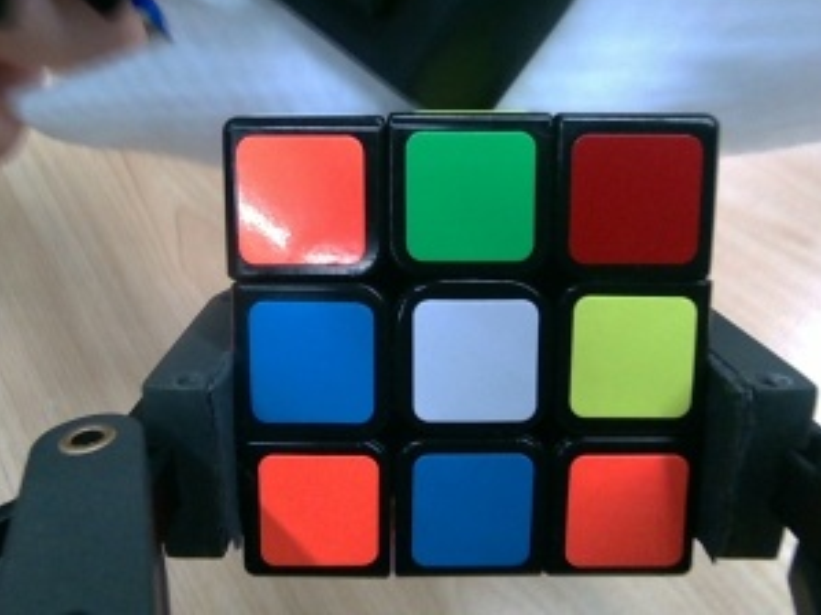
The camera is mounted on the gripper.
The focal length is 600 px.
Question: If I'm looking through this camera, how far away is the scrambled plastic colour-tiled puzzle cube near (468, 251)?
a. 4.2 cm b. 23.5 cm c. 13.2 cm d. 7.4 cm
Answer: d

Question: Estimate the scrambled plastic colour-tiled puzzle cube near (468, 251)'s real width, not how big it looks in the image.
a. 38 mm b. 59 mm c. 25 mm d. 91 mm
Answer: b

